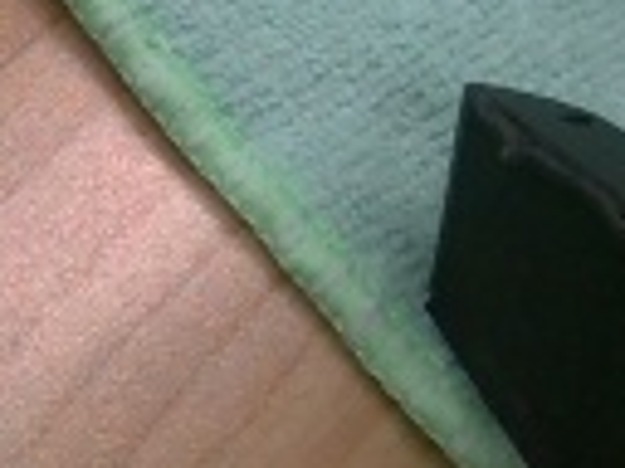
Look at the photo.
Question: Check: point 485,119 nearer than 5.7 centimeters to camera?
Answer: No

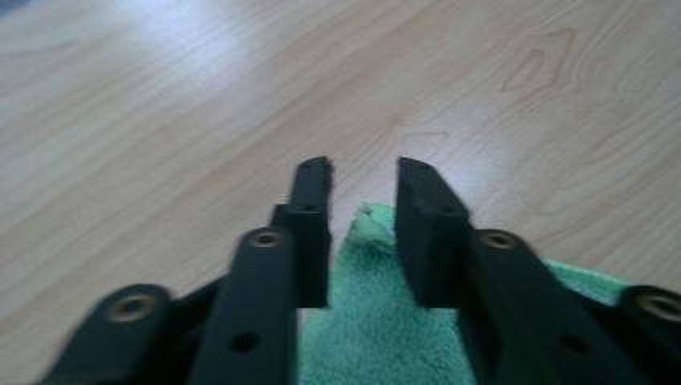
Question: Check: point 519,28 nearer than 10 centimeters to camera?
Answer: No

